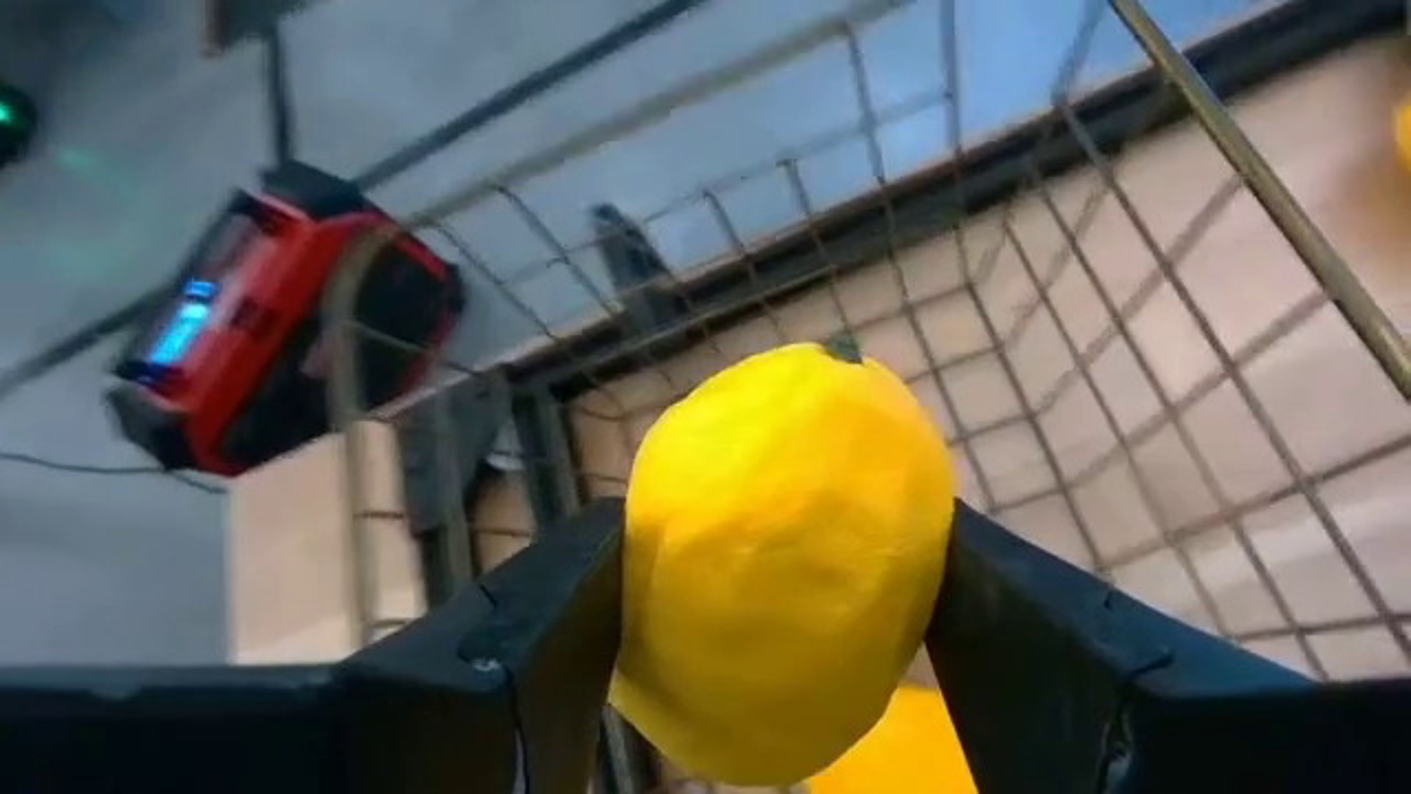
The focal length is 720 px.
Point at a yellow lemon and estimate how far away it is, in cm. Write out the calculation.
Position in the image: (790, 488)
Endpoints: (625, 549), (939, 574)
Size in pixels = sqrt((939 - 625)^2 + (574 - 549)^2) = 315 px
Physical size: about 4.0 cm
Depth = focal length * physical size / size in pixels = 720 * 4.0 / 315 = 9.1 cm
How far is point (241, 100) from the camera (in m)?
2.040
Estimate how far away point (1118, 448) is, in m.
0.241
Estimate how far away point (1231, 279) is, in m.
0.245
